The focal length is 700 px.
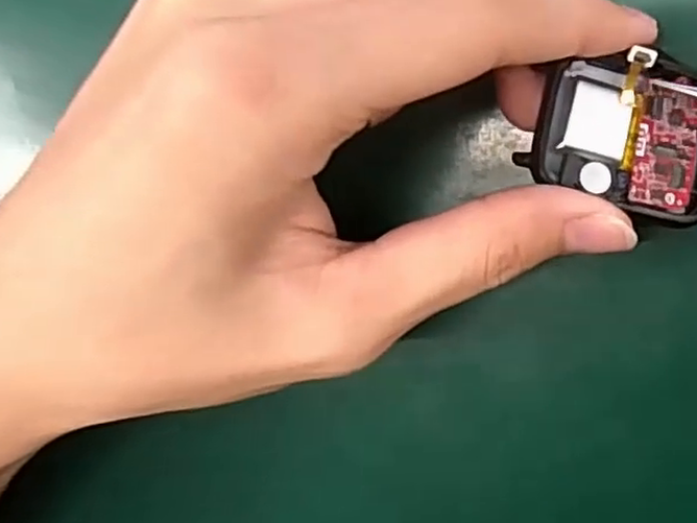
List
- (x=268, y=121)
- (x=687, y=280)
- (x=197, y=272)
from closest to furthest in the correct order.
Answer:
(x=268, y=121) < (x=197, y=272) < (x=687, y=280)

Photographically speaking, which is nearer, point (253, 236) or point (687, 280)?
point (253, 236)

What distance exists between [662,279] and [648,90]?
50mm

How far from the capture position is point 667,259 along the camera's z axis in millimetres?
165

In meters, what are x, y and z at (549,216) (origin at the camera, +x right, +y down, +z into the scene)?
(0.042, -0.009, 0.139)

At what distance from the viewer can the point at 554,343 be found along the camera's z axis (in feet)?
0.594

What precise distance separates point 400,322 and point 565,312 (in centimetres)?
5.7

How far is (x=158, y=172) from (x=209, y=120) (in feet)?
0.044

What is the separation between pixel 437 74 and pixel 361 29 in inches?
0.64

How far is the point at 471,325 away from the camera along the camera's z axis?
0.186 meters

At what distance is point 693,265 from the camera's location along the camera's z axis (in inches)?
6.44

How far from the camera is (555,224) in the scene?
14.0cm

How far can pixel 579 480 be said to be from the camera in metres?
0.188

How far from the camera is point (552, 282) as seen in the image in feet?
0.581

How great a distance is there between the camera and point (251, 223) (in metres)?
0.131

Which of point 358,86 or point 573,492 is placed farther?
point 573,492

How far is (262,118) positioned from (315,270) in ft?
0.127

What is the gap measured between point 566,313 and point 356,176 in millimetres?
65

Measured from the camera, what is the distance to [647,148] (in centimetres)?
14.7

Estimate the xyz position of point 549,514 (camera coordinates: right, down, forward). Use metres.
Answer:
(0.057, 0.071, 0.193)

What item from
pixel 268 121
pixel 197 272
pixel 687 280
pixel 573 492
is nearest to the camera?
pixel 268 121

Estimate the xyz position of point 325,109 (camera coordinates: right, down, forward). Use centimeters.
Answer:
(-0.3, -2.5, 11.6)

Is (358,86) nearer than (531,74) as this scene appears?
Yes
